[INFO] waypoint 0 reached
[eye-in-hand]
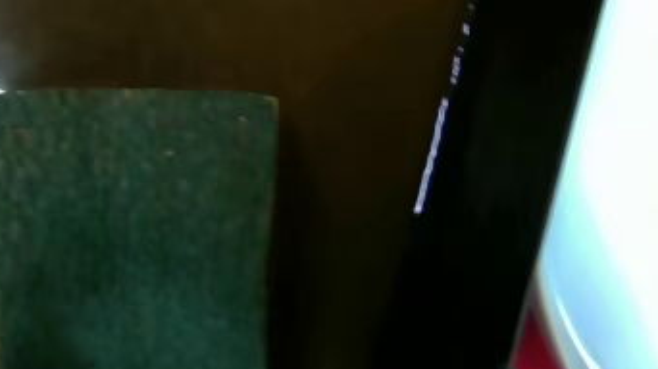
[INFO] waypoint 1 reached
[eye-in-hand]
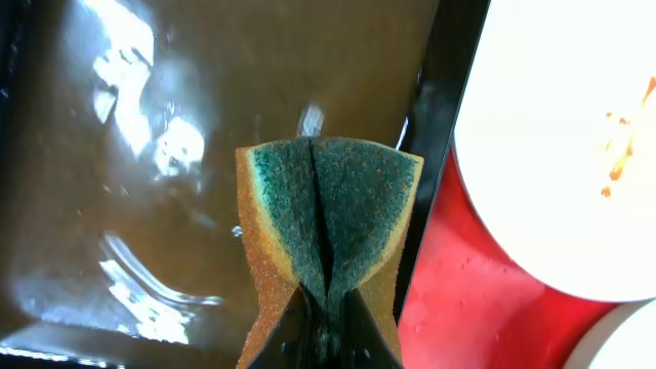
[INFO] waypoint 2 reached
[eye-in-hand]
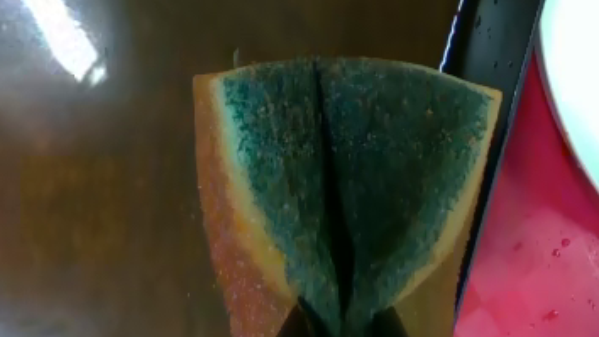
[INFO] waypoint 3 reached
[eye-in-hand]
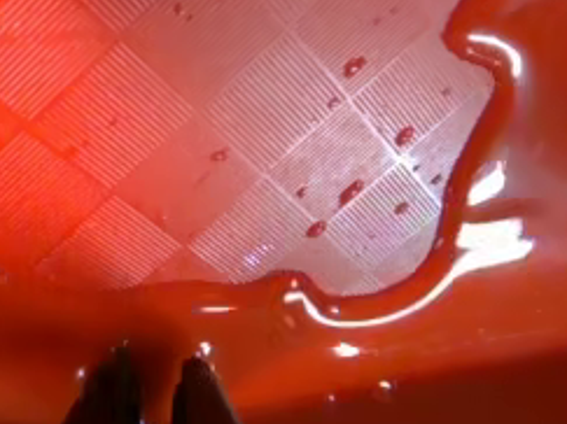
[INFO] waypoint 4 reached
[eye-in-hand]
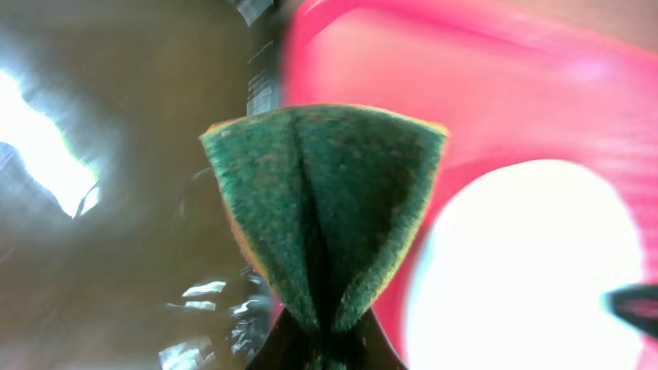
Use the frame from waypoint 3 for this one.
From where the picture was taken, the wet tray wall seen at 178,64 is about 3 inches away.
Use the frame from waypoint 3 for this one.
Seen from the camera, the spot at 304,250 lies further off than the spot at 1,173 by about 1 inch.
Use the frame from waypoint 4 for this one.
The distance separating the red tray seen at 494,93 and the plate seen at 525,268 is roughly 5 inches.
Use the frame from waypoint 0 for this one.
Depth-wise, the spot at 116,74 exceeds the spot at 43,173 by 1 inch.
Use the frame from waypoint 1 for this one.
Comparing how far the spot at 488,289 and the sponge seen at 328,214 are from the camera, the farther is the spot at 488,289.
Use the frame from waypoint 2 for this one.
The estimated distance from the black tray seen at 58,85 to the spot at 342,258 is 4 inches.
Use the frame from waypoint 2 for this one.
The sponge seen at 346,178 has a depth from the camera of 4 inches.
